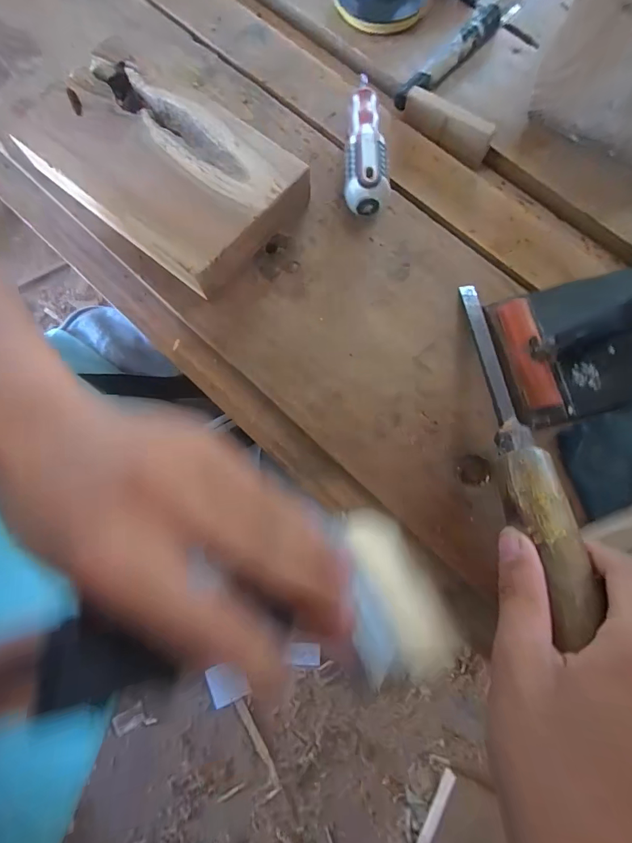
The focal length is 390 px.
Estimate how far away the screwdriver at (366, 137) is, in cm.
31.4
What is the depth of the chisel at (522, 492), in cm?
23.4
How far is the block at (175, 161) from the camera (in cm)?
31.2
